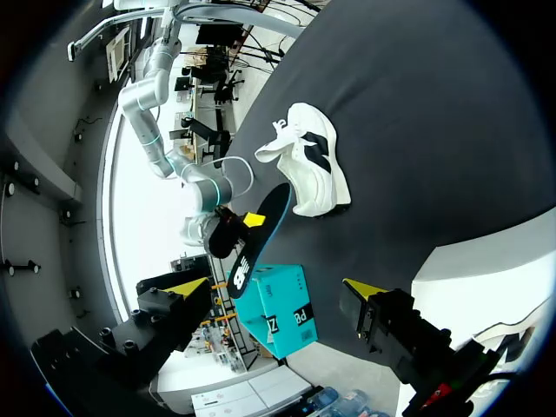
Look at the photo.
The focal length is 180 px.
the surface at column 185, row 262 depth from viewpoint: 8 feet
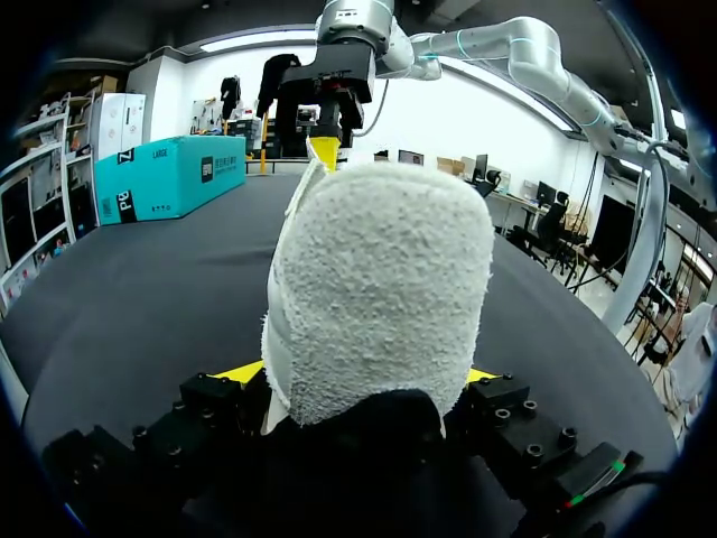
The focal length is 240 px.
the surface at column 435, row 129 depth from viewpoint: 9 feet
